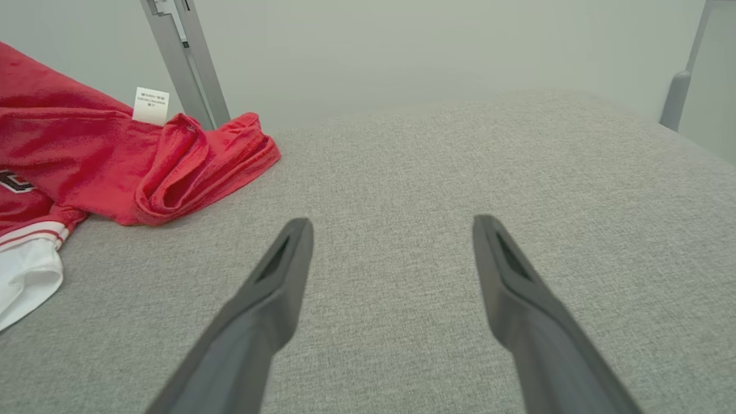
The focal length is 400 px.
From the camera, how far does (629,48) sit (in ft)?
2.53

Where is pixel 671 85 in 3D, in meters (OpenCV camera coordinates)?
(0.653, -0.261, 0.828)

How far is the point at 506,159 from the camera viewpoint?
0.34 m

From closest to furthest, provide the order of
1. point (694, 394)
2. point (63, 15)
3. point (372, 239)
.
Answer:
point (694, 394)
point (372, 239)
point (63, 15)

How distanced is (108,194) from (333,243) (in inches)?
7.48

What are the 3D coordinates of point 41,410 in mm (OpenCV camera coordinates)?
(-164, 103, 202)

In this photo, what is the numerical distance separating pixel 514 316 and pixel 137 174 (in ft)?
1.09

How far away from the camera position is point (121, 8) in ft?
2.10

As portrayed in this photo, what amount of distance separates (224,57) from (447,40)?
15.79 inches

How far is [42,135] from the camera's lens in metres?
0.31

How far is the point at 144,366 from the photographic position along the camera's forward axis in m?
0.21

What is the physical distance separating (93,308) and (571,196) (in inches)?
13.02

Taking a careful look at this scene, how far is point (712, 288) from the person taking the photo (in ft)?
0.71

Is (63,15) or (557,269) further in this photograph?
(63,15)

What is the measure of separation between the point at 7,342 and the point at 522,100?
1.644 feet

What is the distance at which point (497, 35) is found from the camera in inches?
28.73

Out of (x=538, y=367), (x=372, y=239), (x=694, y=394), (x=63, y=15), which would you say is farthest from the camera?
(x=63, y=15)

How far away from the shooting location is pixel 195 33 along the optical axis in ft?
2.21

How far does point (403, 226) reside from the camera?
28.3 centimetres

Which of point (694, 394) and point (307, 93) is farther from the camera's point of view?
point (307, 93)

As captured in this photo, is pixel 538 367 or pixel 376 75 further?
pixel 376 75

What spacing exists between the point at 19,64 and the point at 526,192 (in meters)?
0.40

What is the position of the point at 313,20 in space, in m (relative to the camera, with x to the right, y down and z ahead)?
(-0.093, -0.320, 0.683)
